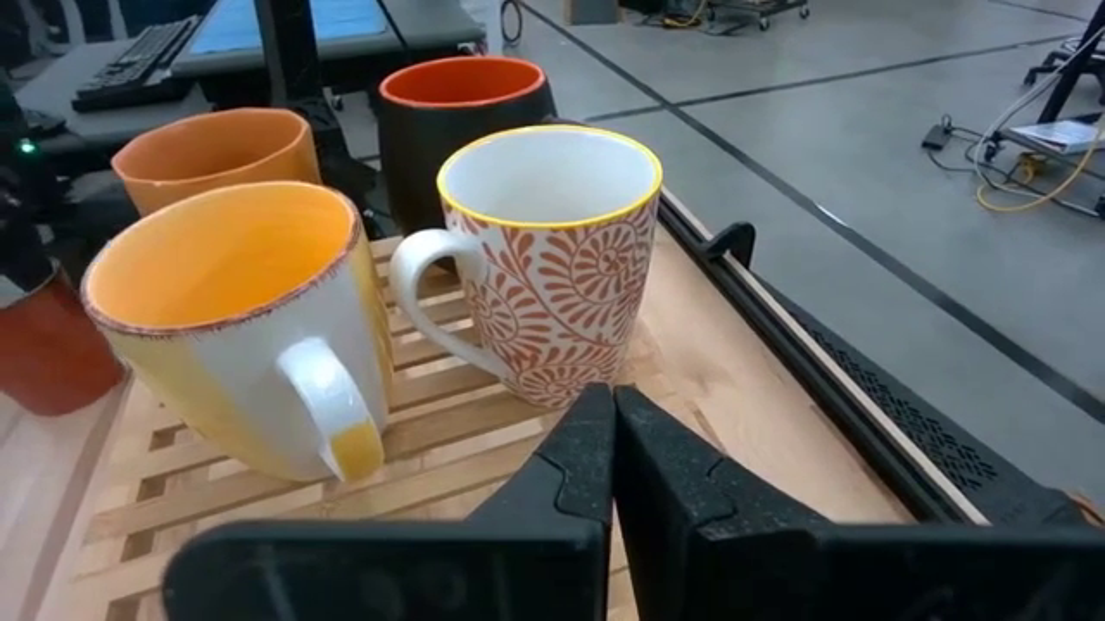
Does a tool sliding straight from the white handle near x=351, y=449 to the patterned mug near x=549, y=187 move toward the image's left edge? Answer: no
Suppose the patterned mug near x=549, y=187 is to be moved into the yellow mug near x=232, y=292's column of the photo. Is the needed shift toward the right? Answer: no
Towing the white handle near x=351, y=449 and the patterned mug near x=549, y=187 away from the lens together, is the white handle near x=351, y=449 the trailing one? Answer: yes
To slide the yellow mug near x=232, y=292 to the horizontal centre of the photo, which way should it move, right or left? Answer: right
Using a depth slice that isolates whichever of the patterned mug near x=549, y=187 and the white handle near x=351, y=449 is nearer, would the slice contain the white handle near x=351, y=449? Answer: yes
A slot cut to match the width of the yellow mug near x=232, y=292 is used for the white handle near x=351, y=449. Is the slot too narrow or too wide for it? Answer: too wide
